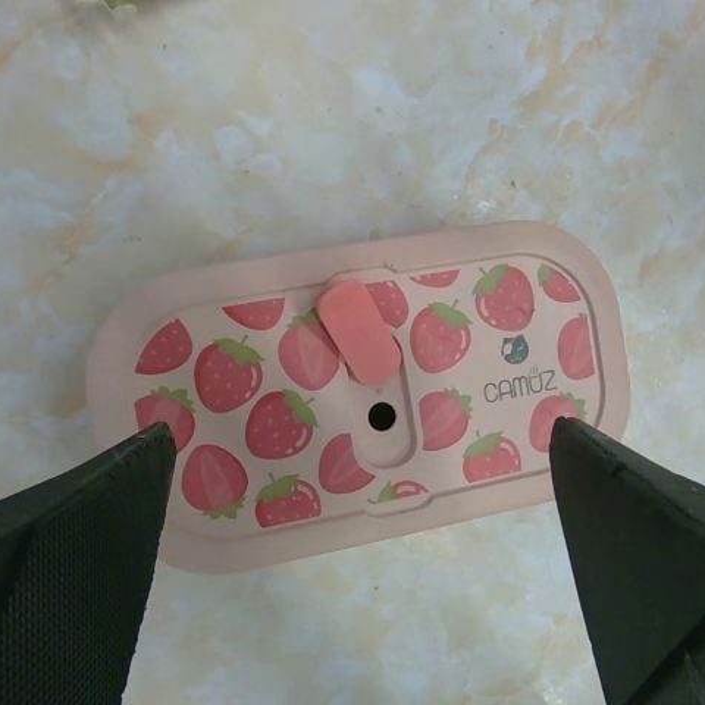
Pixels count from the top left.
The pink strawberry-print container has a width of 10.1 cm.
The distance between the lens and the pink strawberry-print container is 21.6 cm.
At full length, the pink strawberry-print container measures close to 18.6 cm.
